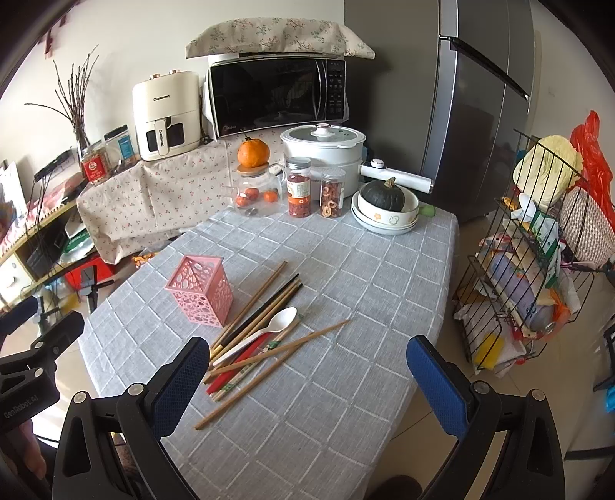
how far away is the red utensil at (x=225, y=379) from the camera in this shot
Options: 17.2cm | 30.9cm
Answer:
30.9cm
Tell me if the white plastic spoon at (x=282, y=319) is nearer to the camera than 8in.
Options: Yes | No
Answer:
No
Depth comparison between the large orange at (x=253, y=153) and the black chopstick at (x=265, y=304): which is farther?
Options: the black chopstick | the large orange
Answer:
the large orange
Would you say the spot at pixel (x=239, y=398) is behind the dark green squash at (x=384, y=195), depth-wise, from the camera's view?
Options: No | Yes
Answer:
No
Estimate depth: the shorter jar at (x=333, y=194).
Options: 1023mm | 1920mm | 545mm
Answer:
545mm
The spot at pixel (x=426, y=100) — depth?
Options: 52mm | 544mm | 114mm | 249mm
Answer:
544mm
